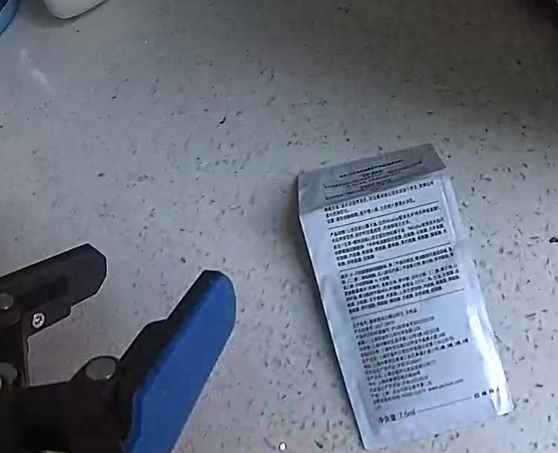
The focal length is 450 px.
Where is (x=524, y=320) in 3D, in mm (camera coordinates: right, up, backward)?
(90, -39, -151)

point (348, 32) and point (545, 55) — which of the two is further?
point (348, 32)

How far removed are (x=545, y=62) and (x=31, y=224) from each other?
298mm

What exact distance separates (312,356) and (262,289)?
0.035m

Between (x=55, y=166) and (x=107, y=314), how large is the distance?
0.332 feet

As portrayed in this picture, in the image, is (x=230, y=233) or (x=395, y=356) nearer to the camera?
(x=395, y=356)

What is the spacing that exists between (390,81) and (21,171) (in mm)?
235

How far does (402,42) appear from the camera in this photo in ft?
0.701

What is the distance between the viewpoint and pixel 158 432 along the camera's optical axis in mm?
79

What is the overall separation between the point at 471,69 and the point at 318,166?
9.1cm

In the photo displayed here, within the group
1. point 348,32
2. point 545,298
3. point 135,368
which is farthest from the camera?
point 348,32

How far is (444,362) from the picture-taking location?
155 mm

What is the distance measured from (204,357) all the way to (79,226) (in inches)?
6.09

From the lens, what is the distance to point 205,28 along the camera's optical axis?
258mm

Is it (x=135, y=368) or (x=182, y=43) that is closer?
(x=135, y=368)

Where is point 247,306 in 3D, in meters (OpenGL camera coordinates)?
(-0.014, -0.033, -0.186)

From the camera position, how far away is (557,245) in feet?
0.511

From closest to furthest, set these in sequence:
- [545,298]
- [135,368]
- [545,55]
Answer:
[135,368] < [545,298] < [545,55]

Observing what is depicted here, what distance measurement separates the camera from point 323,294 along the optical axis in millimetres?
177

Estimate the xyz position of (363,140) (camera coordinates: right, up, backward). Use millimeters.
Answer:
(38, 39, -199)

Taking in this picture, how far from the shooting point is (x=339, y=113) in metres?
0.207

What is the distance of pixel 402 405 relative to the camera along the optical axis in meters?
0.154

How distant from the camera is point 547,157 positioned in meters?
0.170
